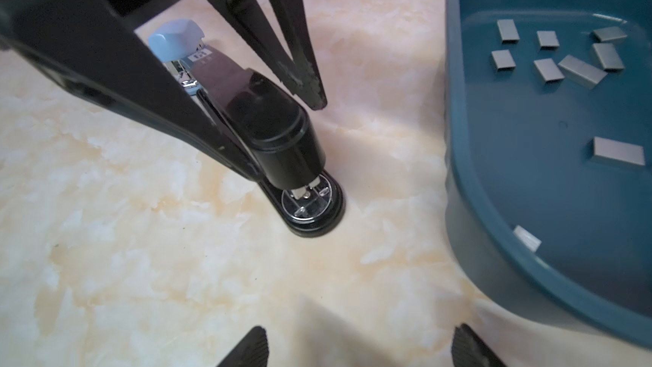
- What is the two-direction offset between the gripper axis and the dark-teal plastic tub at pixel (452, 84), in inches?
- Right: 1.4 inches and up: 3.1 inches
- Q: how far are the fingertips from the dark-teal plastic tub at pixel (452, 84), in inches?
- Approximately 3.7 inches
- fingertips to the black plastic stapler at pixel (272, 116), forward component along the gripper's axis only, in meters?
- Approximately 0.042 meters
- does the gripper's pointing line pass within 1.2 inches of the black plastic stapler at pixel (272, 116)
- No
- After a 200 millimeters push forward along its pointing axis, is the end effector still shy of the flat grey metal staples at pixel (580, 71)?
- No
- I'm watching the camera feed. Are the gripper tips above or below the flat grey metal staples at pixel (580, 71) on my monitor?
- Below
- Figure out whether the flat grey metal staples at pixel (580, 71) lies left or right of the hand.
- Right
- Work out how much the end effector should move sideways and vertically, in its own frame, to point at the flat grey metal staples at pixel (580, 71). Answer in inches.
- Right: 6.0 inches and up: 3.1 inches
